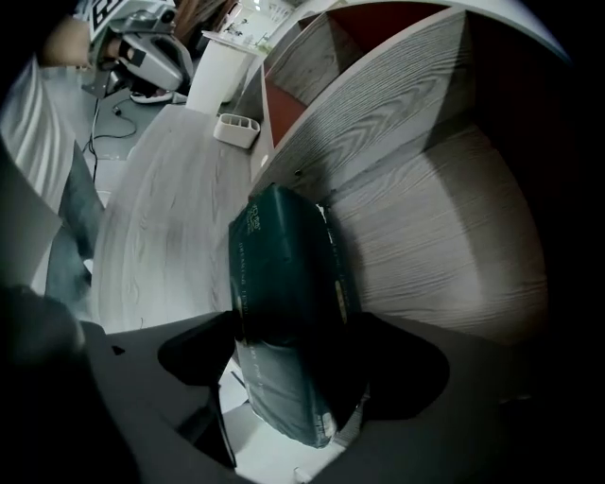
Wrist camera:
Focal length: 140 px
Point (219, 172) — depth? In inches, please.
Roughly 17.2 inches
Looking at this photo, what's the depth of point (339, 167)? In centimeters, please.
Roughly 15.0 centimeters
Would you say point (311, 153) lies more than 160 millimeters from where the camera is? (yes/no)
No
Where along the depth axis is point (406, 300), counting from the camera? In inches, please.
Roughly 5.6 inches
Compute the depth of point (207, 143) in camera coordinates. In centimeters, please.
Roughly 42.2 centimeters
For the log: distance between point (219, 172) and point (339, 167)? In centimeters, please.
Roughly 47.2 centimeters
